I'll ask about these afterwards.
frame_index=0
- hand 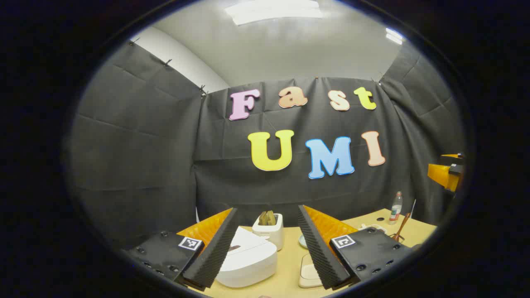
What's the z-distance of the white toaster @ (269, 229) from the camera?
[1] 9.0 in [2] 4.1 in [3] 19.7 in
3
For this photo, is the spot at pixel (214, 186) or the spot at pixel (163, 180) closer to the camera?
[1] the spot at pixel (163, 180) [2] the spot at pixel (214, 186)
1
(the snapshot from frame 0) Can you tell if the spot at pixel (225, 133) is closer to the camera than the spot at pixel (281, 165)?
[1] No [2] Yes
1
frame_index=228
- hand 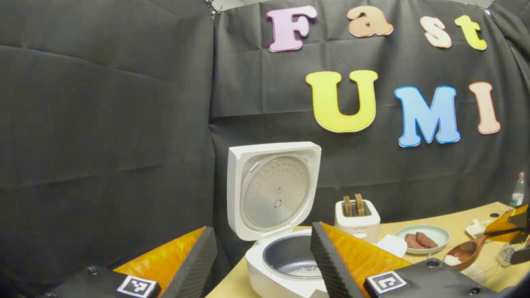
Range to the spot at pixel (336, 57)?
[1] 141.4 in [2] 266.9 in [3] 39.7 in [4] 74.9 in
3
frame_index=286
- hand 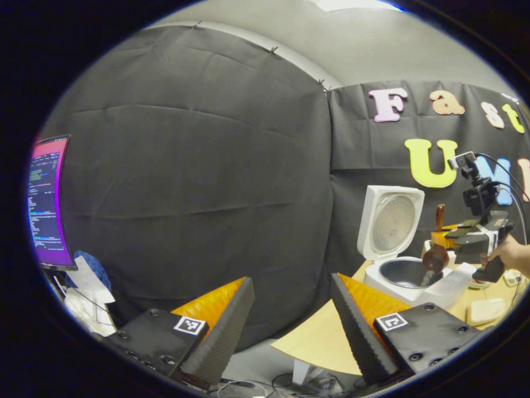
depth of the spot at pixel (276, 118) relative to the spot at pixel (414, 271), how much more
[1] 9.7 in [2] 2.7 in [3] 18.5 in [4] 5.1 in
3
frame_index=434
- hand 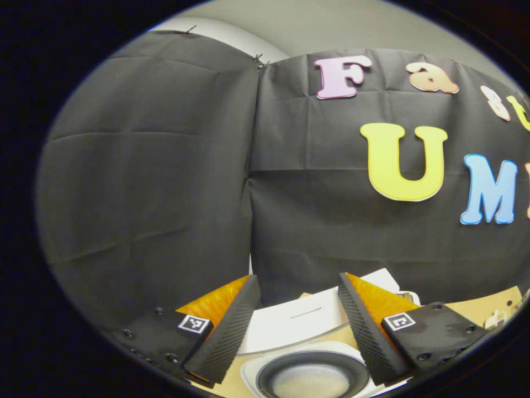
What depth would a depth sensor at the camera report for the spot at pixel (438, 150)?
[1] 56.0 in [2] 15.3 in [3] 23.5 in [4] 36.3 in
2
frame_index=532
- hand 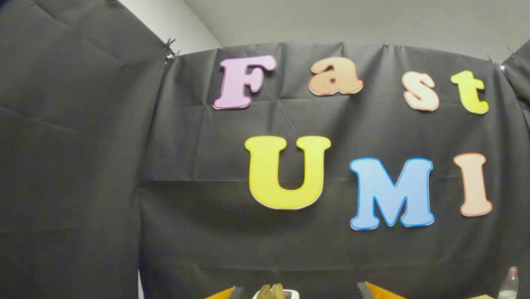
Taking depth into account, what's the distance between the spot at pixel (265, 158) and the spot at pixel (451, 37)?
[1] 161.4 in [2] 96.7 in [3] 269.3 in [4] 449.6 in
2
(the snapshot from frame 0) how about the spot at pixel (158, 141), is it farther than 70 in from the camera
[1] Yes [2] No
2
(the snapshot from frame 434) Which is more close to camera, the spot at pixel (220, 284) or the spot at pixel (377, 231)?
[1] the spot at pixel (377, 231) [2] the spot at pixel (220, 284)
1
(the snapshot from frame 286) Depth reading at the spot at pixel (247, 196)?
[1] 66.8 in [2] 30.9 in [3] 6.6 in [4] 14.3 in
2
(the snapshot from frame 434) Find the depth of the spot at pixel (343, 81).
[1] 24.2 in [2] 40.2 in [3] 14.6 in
1
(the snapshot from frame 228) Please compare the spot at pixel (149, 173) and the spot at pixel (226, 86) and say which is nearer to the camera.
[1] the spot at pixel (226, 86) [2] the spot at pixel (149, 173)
2
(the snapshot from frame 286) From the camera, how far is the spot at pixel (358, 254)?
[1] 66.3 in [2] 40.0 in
2
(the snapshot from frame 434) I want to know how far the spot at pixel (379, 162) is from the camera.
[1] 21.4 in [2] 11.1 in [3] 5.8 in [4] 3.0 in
1
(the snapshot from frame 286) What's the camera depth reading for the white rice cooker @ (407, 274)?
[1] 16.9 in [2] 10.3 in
1
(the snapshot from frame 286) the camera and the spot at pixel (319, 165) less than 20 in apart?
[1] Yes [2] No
2
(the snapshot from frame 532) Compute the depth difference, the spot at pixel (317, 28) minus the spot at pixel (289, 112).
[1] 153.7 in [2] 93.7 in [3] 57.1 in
3
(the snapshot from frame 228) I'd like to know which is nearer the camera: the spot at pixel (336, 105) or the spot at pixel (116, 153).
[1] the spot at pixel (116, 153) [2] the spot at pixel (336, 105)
1
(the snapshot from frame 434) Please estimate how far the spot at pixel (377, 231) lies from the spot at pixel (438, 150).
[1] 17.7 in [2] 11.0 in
1
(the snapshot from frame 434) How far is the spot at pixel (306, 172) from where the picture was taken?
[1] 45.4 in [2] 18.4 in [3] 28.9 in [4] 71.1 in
3
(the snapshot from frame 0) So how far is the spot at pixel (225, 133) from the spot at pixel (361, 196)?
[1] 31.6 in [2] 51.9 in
2
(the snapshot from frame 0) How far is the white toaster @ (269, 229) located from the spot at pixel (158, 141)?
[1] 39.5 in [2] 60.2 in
1
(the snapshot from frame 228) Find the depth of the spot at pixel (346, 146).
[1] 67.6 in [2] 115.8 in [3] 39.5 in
3
